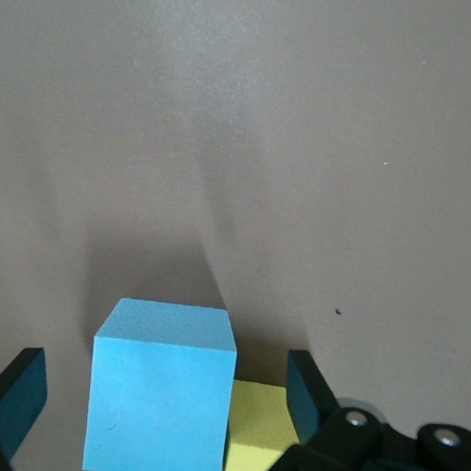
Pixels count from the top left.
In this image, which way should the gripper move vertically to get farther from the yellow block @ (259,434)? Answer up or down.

up

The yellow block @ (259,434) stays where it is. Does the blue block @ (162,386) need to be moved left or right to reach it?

right

